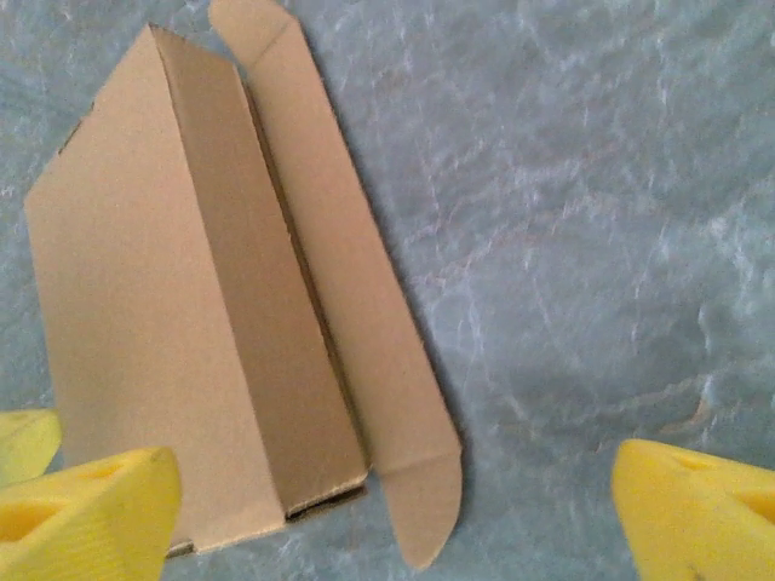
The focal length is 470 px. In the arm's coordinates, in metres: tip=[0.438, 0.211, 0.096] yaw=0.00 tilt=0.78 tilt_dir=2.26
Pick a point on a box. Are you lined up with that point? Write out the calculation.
Box: pixel (227, 317)
Going straight down, the gripper lands at: (514, 415)
Offset right in the picture ~ -0.079 m
Offset up in the picture ~ 0.032 m
Picture right, in the arm's axes = (cos(yaw), sin(yaw)) = (cos(0.00), sin(0.00)) = (1.000, 0.000)
Picture up, in the arm's axes = (-sin(yaw), cos(yaw)) = (0.000, 1.000)
Move = offset right * picture right + offset up * picture up = -0.079 * (1.000, 0.000) + 0.032 * (0.000, 1.000) = (-0.079, 0.032) m
Goal = tip + move = (0.438, 0.211) + (-0.079, 0.032) = (0.359, 0.243) m
Distance to move = sqrt((-0.079)**2 + 0.032**2) = 0.085 m
Lined up (within 0.02 m)? 0.085 >= 0.02, so no
